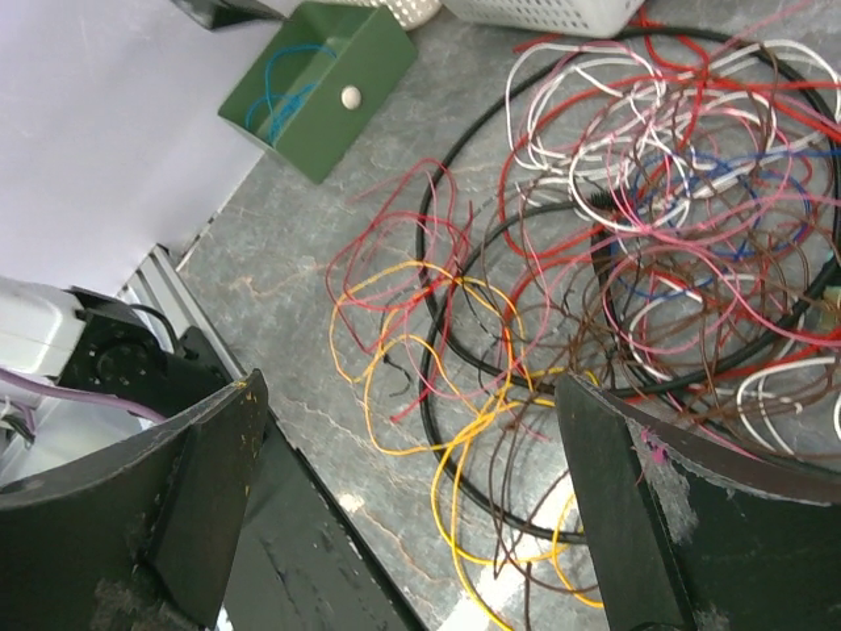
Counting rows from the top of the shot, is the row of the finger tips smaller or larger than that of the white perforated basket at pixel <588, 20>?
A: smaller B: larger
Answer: B
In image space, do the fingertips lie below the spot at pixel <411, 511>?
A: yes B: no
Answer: B
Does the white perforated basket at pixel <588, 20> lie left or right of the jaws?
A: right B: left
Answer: A
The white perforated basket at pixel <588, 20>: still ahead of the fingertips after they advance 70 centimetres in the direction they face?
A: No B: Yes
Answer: A
